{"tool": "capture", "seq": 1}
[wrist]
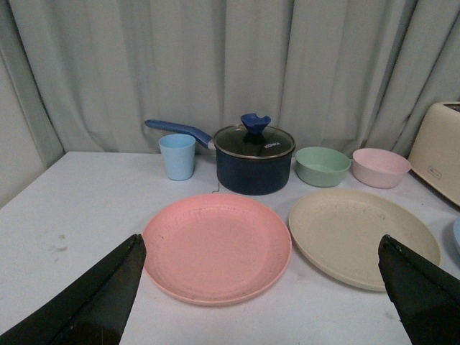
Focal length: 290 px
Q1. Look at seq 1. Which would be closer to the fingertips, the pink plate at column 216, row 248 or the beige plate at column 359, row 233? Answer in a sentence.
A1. Pretty sure it's the pink plate.

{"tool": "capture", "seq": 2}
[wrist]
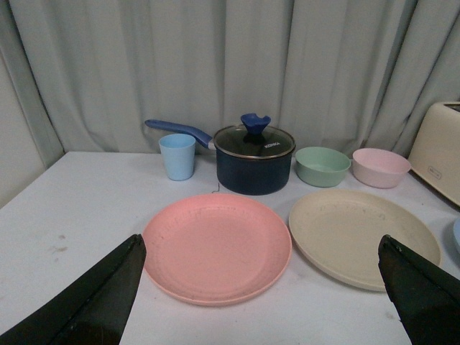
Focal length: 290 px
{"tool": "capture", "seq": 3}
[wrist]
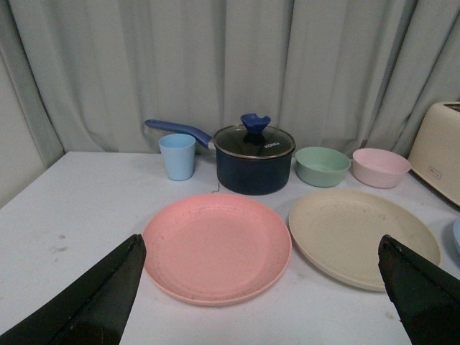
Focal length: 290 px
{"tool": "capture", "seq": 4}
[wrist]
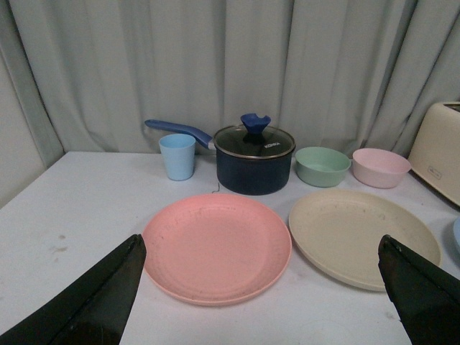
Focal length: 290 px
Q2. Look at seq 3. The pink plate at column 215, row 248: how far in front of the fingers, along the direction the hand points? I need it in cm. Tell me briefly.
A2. 25.6 cm ahead.

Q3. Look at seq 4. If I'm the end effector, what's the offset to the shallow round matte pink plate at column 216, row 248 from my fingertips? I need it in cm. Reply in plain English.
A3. 2.9 cm left, 25.3 cm down and 25.7 cm forward, relative to the hand.

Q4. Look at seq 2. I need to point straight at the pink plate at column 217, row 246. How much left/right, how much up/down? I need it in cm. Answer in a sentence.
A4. Slide 2.8 cm left and 25.3 cm down.

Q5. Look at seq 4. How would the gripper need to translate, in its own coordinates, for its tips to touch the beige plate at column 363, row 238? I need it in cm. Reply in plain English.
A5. 21.1 cm right, 25.3 cm down and 27.8 cm forward, relative to the hand.

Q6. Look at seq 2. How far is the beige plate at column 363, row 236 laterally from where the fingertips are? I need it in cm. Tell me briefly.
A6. 21.3 cm right.

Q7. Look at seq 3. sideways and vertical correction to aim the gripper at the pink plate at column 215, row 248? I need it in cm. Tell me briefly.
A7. 3.1 cm left and 25.3 cm down.

